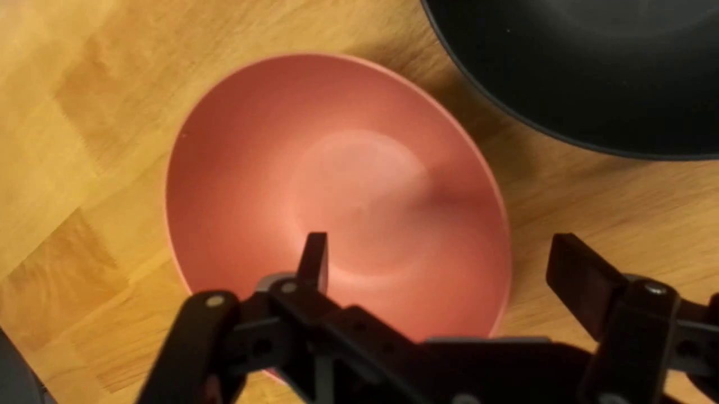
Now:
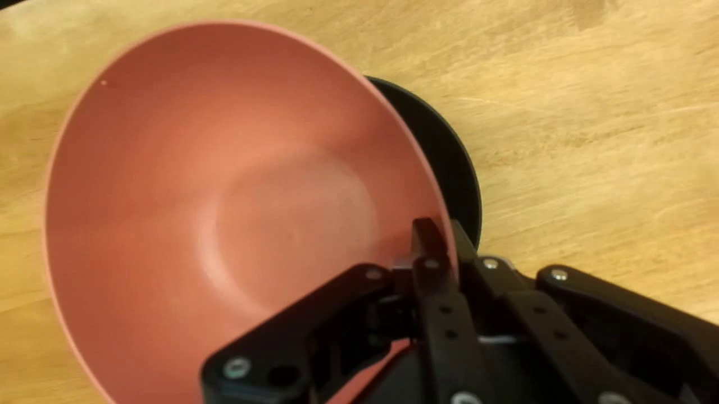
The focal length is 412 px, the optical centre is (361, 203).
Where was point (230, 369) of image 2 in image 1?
on the gripper
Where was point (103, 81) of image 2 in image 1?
moved
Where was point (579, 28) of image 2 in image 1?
out of view
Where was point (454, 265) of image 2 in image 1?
on the gripper
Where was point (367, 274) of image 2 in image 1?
on the gripper
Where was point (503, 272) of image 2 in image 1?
on the gripper
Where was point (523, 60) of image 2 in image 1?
out of view
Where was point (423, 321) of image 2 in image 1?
on the gripper
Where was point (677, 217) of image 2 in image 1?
out of view
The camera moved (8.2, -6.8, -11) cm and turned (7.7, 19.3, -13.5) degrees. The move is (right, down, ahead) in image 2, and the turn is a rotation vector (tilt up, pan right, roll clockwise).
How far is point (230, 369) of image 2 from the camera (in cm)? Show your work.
Match in image 1: it moves with the camera, so can't triangulate
Depth by eye ≈ 8.4 cm
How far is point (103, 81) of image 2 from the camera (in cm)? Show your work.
Match in image 1: it moved, so can't triangulate
Depth by eye ≈ 16.7 cm
